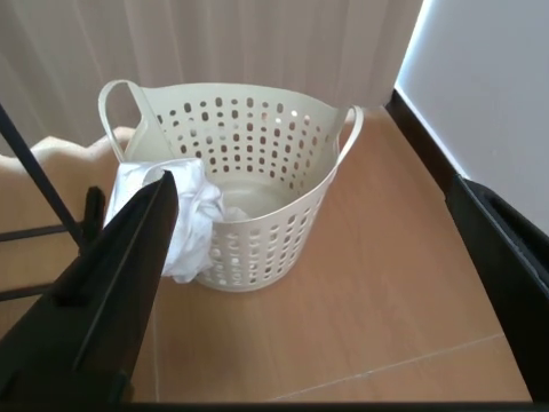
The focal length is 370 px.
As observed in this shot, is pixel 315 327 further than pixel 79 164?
No

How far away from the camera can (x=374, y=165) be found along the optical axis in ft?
3.733

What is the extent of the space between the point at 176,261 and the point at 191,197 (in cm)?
10.2

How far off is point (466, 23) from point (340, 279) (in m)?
0.717

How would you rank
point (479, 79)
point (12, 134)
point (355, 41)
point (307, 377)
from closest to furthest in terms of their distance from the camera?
point (12, 134)
point (307, 377)
point (479, 79)
point (355, 41)

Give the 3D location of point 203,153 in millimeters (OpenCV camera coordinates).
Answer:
(-174, -128, 920)

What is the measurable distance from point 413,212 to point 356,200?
0.532 ft

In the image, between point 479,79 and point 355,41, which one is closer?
point 479,79

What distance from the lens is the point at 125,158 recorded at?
0.643m

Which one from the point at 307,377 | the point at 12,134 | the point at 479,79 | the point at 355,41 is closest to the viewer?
the point at 12,134

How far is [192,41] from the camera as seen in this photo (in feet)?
3.208

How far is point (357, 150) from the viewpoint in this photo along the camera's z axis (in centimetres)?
117.1

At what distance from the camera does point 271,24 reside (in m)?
0.985

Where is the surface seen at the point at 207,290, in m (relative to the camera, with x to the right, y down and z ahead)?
(-0.151, 0.191, 0.848)

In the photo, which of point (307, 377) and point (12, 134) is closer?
point (12, 134)

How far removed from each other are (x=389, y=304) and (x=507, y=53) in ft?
2.071

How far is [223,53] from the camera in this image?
1012 mm

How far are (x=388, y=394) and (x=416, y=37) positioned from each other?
0.988 metres

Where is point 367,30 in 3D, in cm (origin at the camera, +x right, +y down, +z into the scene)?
(27.1, -50.8, 106.1)

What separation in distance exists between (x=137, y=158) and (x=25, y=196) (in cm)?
50.1

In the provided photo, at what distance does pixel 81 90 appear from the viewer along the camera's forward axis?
100.6 centimetres

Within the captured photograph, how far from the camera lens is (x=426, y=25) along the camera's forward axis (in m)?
1.061

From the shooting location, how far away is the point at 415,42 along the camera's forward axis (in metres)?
1.119
